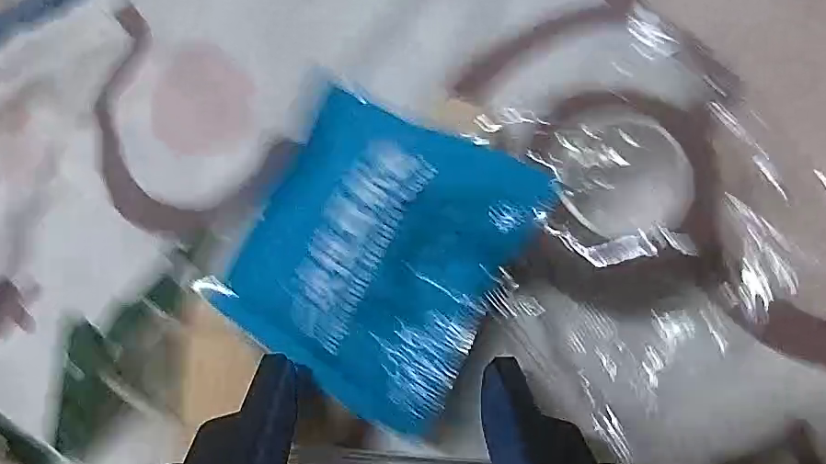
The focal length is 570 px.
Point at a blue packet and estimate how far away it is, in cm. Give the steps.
Pixel: (368, 265)
Opposite edges: (311, 369), (434, 132)
Span in the image = √((434 − 311)² + (369 − 132)²) = 267 px
Real span ≈ 5.7 cm
Depth = focal length × real span / span in the image = 570 × 5.7 / 267 = 12.2 cm
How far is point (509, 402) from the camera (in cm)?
9.8
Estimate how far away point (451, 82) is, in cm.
15.9
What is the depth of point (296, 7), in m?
0.174
